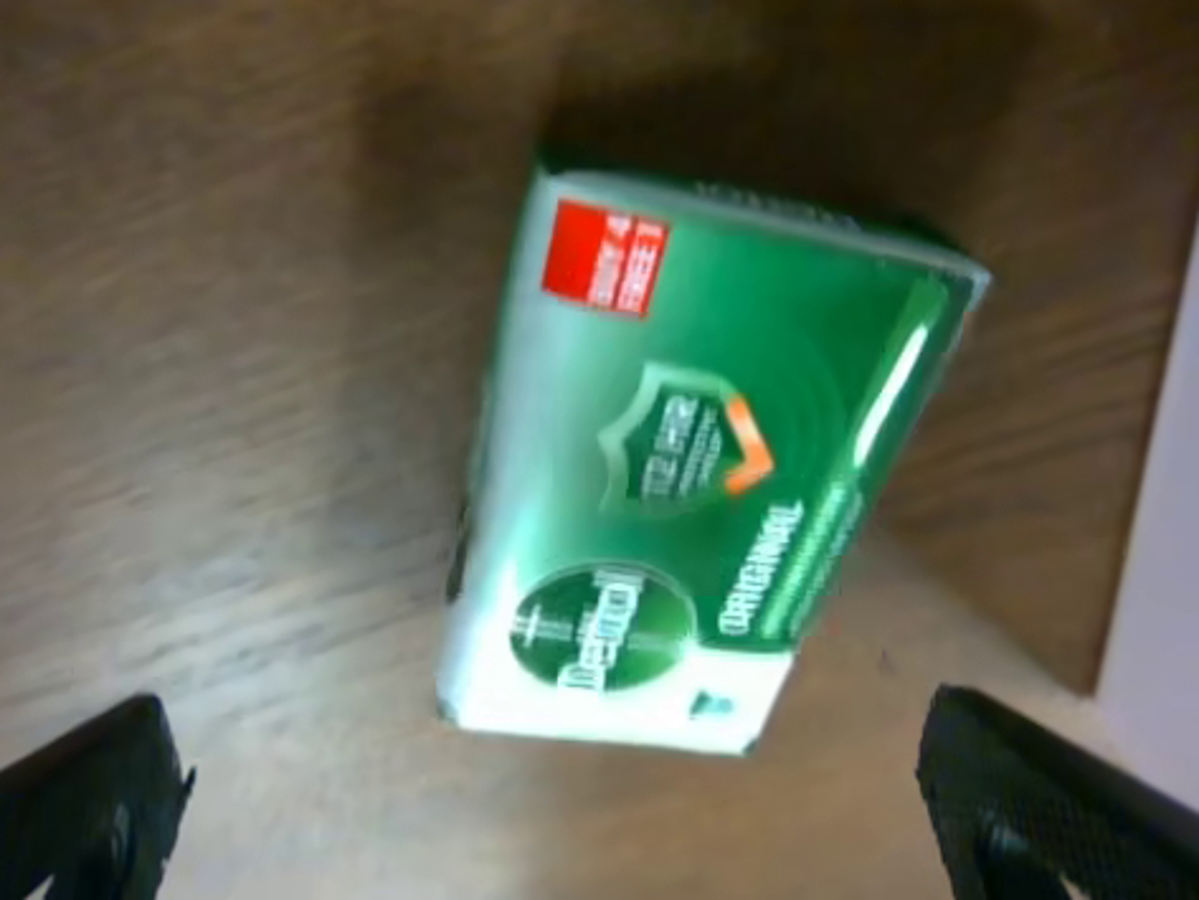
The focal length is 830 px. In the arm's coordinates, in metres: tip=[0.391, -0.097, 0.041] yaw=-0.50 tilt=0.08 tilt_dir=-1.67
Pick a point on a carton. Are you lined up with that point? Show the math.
Carton: at (698, 470)
Going straight down, the gripper lands at: (552, 602)
Gap right in the image ≈ 0.019 m
Gap up in the image ≈ 0.022 m
Image right, in the arm's axes = (cos(yaw), sin(yaw)) = (cos(-0.50), sin(-0.50)) = (0.878, -0.479)
Image up, in the arm's axes = (-sin(yaw), cos(yaw)) = (0.479, 0.878)
Move = gap right · image right + gap up · image up = 0.019 · (0.878, -0.479) + 0.022 · (0.479, 0.878) = (0.027, 0.010) m
New position = tip + move = (0.391, -0.097) + (0.027, 0.010) = (0.418, -0.087) m
Distance to move = √(0.027² + 0.010²) = 0.029 m
Lined up (within 0.02 m)? 0.029 ≥ 0.02, so no
